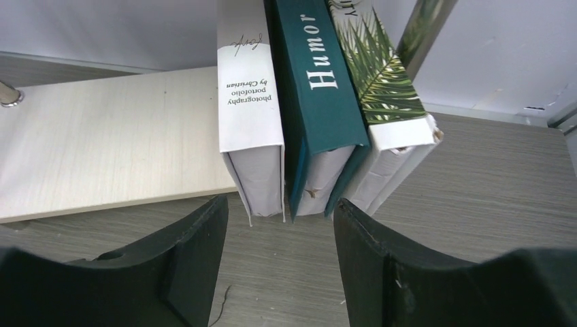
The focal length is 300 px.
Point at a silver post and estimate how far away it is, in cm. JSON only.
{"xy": [427, 23], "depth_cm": 19.2}
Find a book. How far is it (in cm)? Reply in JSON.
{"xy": [251, 141], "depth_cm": 17.9}
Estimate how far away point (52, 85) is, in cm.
41.9
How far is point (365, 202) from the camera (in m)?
0.274
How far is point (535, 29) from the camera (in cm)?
36.2
